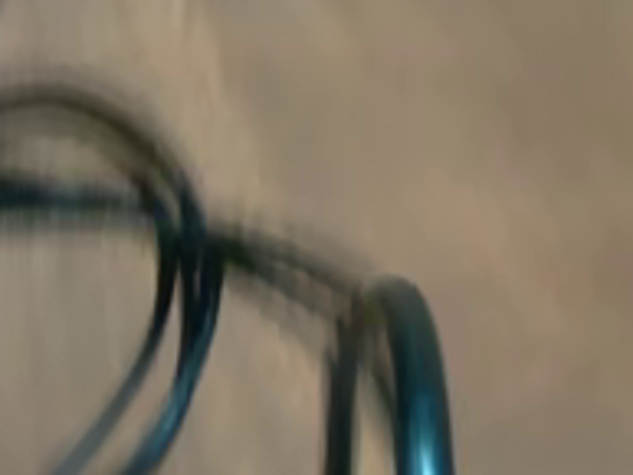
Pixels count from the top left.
Is pixel (x=286, y=14) farther from the camera than pixel (x=257, y=411), or is it the other way around? pixel (x=286, y=14)
Is pixel (x=526, y=60) farther from the camera than pixel (x=487, y=155), or is it the other way around? pixel (x=526, y=60)
Is pixel (x=86, y=329) farther from the camera than pixel (x=218, y=106), or is it the other way around? pixel (x=218, y=106)
Give the 3D distance separating pixel (x=526, y=60) and pixel (x=286, y=14). about 0.172 m
Is pixel (x=273, y=420) at less than 0.9 m from the camera? Yes or no? yes
Find the real distance, not the image one, between pixel (x=86, y=329) and pixel (x=218, y=106). about 0.202 m
